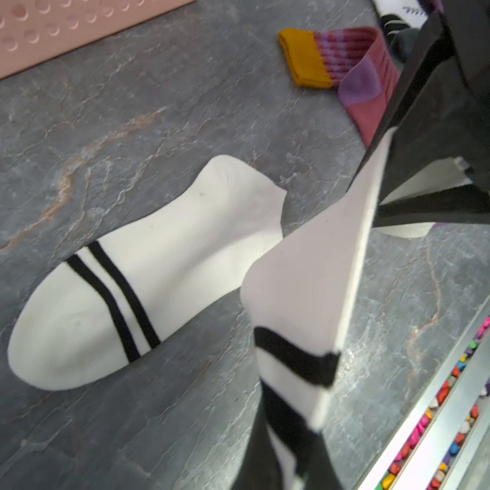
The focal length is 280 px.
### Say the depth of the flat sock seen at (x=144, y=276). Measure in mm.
~186 millimeters

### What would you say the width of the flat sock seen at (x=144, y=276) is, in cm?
~7.8 centimeters

